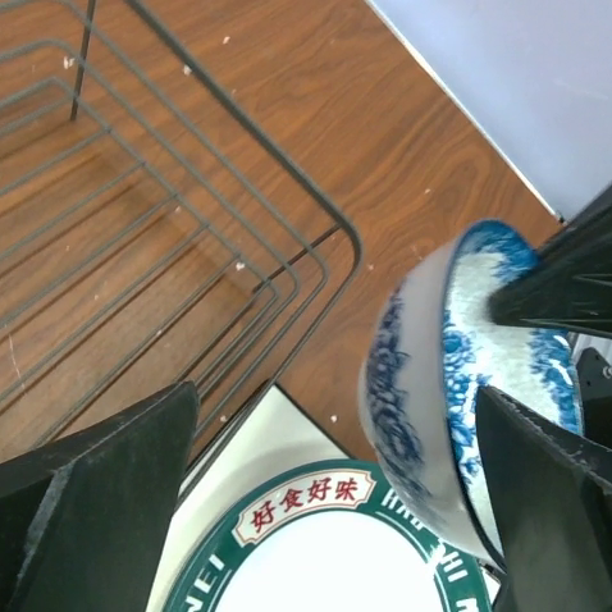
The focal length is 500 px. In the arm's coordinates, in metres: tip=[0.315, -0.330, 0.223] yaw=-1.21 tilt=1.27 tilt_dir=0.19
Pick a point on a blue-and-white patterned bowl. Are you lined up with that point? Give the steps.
Blue-and-white patterned bowl: at (437, 348)
Going straight down, the gripper lands at: (211, 445)
Gap right in the image ≈ 0.021 m
Gap up in the image ≈ 0.011 m
Image right, in the arm's axes = (cos(yaw), sin(yaw)) = (cos(-1.21), sin(-1.21)) = (0.353, -0.936)
Image up, in the arm's axes = (-sin(yaw), cos(yaw)) = (0.936, 0.353)
Move = gap right × image right + gap up × image up = 0.021 × (0.353, -0.936) + 0.011 × (0.936, 0.353) = (0.018, -0.016) m
New position = tip + move = (0.315, -0.330) + (0.018, -0.016) = (0.333, -0.346) m
Distance to move = √(0.018² + (-0.016)²) = 0.024 m
Lined up (within 0.02 m)? 0.024 ≥ 0.02, so no
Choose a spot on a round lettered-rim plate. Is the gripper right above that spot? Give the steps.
Round lettered-rim plate: at (323, 538)
Going straight down, the gripper lands at: (211, 445)
Gap right in the image ≈ 0.069 m
Gap up in the image ≈ -0.047 m
Image right, in the arm's axes = (cos(yaw), sin(yaw)) = (cos(-1.21), sin(-1.21)) = (0.353, -0.936)
Image up, in the arm's axes = (-sin(yaw), cos(yaw)) = (0.936, 0.353)
Move = gap right × image right + gap up × image up = 0.069 × (0.353, -0.936) + (-0.047) × (0.936, 0.353) = (-0.020, -0.081) m
New position = tip + move = (0.315, -0.330) + (-0.020, -0.081) = (0.295, -0.411) m
Distance to move = √((-0.020)² + (-0.081)²) = 0.083 m
Lined up (within 0.02 m)? 0.083 ≥ 0.02, so no
